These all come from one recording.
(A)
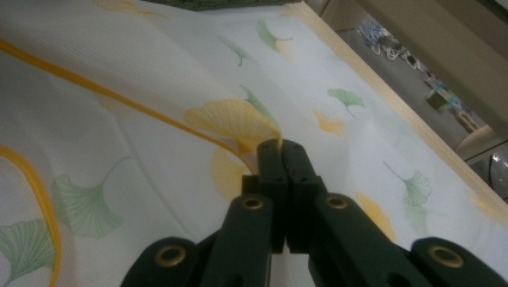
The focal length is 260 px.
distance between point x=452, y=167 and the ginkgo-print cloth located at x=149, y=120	15.3 in
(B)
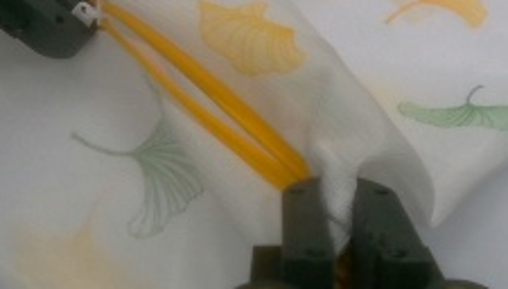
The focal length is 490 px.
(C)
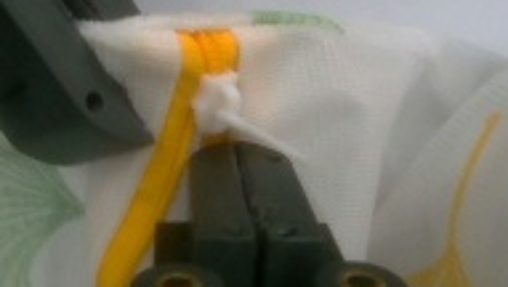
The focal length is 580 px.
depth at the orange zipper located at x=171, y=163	3.6 in
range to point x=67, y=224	5.9 in
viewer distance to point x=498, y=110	4.5 in
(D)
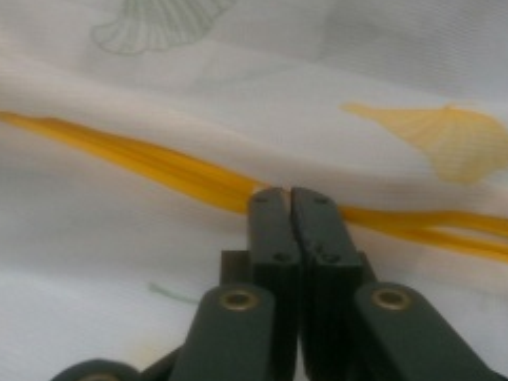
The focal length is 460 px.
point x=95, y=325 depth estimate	4.5 in
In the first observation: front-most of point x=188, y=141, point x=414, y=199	point x=188, y=141
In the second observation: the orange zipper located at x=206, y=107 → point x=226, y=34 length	0.9 in
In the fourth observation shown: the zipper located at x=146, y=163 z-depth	5.1 in
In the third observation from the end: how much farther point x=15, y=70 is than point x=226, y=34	2.3 in
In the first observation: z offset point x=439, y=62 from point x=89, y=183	46.0 in
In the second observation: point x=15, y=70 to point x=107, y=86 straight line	1.7 in
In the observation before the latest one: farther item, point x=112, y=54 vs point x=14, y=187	point x=14, y=187
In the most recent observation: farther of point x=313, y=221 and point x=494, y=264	point x=494, y=264
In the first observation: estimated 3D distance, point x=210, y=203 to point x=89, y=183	3.4 in
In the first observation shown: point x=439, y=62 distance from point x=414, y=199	55.4 in
